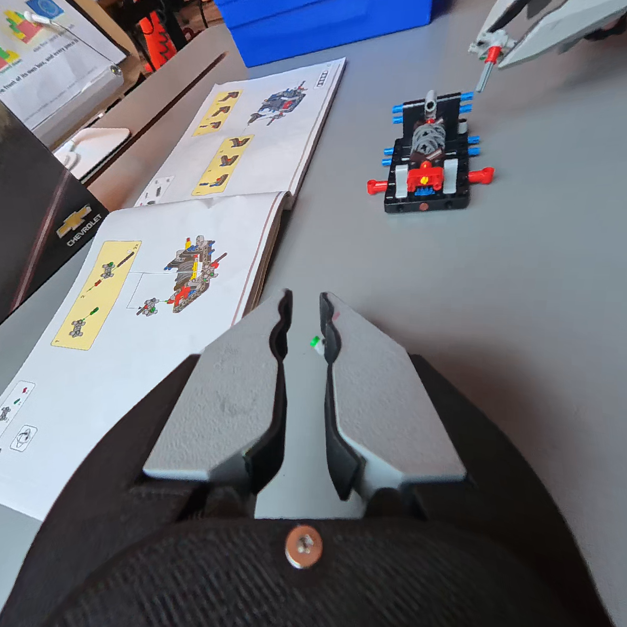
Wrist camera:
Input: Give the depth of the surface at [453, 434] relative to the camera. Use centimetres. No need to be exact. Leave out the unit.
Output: 7
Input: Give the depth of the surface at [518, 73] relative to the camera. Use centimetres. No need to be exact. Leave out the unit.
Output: 30
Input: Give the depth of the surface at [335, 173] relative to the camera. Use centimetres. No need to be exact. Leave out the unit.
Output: 29
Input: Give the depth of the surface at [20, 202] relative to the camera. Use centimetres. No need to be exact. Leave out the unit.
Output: 29
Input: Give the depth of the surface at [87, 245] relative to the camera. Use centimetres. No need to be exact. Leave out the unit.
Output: 34
